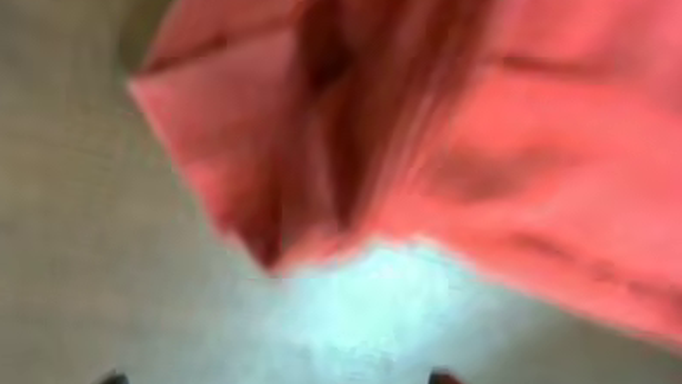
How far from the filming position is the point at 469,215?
0.498 feet

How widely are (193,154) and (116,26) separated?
30 mm

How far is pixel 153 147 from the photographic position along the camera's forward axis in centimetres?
12.4

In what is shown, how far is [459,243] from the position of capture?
0.161m

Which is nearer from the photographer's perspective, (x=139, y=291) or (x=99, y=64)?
(x=99, y=64)

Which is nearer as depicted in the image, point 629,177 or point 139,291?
point 139,291

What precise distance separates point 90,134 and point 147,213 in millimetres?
23

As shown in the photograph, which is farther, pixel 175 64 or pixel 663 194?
pixel 663 194

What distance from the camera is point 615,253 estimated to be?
0.596ft

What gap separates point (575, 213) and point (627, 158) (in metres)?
0.020

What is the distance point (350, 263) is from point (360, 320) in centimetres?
2.2

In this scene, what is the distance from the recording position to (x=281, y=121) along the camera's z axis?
0.121 m

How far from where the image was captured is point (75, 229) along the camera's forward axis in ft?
0.413

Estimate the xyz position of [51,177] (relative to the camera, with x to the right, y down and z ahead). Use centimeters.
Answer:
(-6.4, -0.3, 11.9)

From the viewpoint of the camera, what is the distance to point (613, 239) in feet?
0.580

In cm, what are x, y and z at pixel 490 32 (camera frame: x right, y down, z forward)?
(2.9, -3.2, 11.5)

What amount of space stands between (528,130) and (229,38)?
0.078 m

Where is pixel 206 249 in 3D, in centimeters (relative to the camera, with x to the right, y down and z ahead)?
(-3.4, 1.5, 14.0)

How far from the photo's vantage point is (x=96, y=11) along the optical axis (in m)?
0.108

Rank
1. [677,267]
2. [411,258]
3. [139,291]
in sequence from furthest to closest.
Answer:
[677,267], [411,258], [139,291]

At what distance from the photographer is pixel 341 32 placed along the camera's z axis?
119 millimetres

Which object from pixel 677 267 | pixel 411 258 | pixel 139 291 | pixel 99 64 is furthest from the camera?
pixel 677 267

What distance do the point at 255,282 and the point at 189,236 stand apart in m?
0.023
